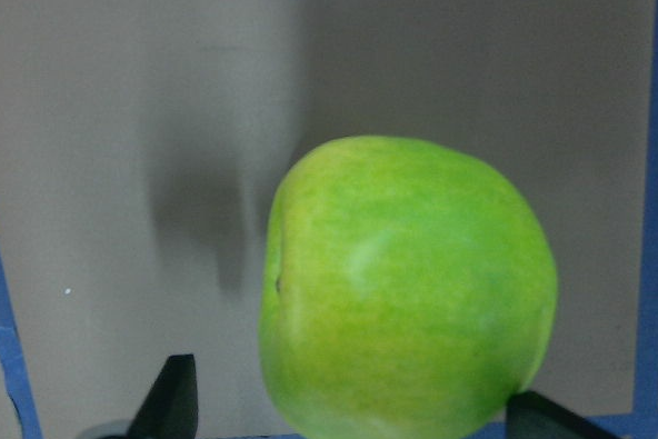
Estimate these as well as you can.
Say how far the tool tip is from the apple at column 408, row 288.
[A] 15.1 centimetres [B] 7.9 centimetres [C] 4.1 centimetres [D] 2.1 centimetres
[C]

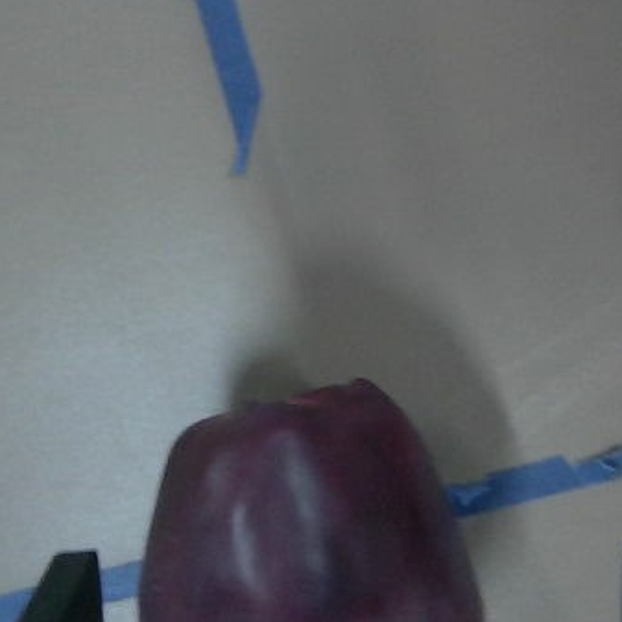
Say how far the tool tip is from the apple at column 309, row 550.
1.4 centimetres

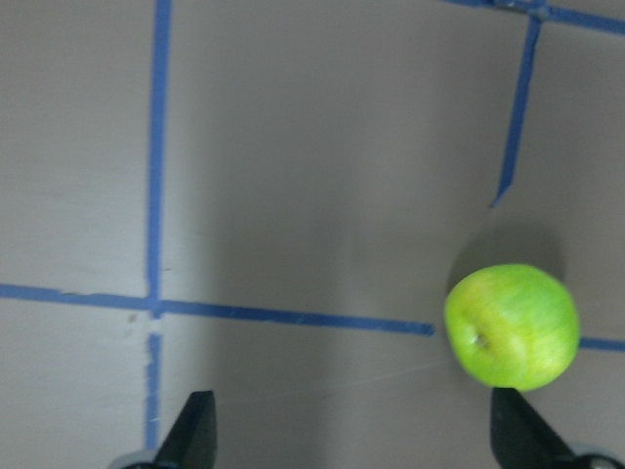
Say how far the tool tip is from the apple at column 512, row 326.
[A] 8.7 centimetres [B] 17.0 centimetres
[B]

